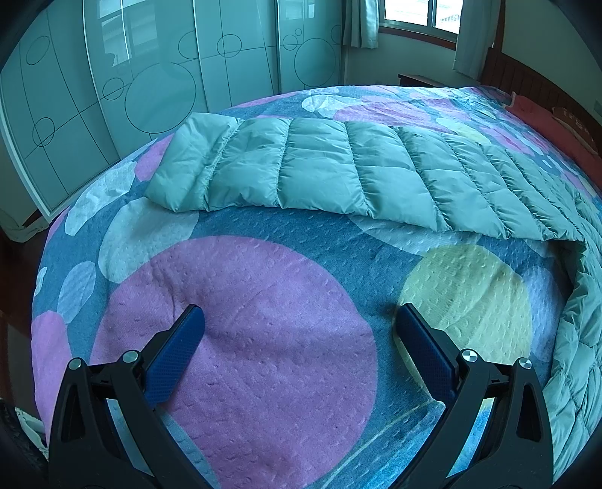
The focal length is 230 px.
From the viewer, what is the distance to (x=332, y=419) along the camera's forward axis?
7.4 centimetres

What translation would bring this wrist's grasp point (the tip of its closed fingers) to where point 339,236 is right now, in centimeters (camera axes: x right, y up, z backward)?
(2.2, 3.9, -0.2)

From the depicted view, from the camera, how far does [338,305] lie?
0.11 m

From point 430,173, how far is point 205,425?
0.682 feet

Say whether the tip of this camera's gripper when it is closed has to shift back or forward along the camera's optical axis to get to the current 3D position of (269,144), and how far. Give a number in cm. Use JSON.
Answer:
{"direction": "forward", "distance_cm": 3.9}

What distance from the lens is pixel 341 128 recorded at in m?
0.20

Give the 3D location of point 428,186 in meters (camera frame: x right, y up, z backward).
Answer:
(0.090, 0.041, -0.144)

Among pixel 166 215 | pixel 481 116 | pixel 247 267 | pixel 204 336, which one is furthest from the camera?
pixel 481 116

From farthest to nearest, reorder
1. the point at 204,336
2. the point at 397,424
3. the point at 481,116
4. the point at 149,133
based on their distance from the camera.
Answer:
1. the point at 149,133
2. the point at 481,116
3. the point at 204,336
4. the point at 397,424

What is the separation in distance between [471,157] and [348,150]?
0.13 meters

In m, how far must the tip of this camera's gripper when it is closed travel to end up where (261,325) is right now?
0.04

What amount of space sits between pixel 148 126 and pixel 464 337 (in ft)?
5.70

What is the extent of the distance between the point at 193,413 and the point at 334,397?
6.1 centimetres

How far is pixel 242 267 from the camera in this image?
0.12m

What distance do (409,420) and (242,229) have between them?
137 millimetres

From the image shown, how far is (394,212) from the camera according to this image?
0.403 feet

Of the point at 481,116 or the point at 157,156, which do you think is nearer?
the point at 157,156

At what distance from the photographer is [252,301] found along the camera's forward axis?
108 mm

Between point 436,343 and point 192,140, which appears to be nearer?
point 436,343

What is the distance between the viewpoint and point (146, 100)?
1013 mm

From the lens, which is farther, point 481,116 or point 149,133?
point 149,133

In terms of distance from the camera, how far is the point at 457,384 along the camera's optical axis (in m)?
0.05

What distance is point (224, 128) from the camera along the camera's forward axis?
185 mm

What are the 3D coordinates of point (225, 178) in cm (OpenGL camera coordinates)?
(-4.9, 4.2, -14.2)

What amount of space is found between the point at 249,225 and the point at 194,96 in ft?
5.36

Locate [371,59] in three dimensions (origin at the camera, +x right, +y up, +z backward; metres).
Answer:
(0.636, 1.651, -1.537)

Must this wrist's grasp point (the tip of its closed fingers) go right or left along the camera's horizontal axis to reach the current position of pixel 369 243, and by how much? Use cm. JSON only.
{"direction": "right", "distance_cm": 3.9}
